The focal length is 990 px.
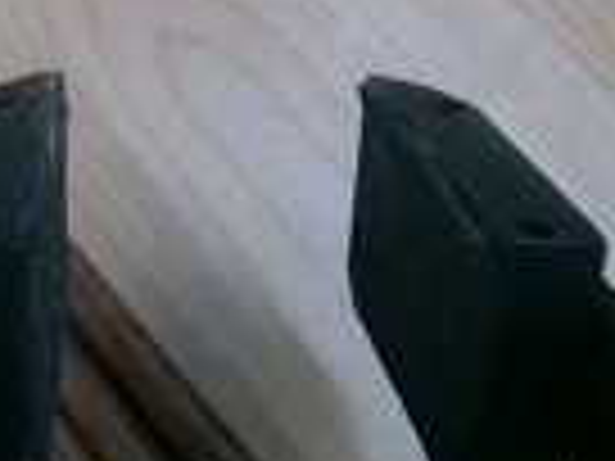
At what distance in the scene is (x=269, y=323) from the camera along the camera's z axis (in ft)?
0.410

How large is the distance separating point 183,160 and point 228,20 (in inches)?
0.98

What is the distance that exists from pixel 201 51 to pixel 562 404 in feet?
0.264

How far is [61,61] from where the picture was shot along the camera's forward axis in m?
0.138

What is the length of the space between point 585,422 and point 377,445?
0.044m

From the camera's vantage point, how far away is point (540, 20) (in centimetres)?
15.0

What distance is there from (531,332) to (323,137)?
6.5 cm

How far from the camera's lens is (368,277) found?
100 mm

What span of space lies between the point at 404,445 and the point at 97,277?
4.1 centimetres

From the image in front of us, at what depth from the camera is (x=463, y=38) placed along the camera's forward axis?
0.147 metres

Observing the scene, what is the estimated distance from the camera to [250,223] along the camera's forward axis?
13.1 centimetres

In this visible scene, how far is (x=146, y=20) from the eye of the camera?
143 millimetres

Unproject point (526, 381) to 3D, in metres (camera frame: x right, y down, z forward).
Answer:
(0.016, 0.011, 0.079)

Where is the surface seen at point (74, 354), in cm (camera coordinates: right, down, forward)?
(-2.8, 1.5, 11.7)

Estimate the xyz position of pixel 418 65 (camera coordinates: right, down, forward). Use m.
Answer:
(0.015, -0.024, 0.144)

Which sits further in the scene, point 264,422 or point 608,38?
point 608,38

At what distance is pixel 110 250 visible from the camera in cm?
12.7

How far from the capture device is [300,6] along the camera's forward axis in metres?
0.147

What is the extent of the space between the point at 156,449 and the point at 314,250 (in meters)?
0.033
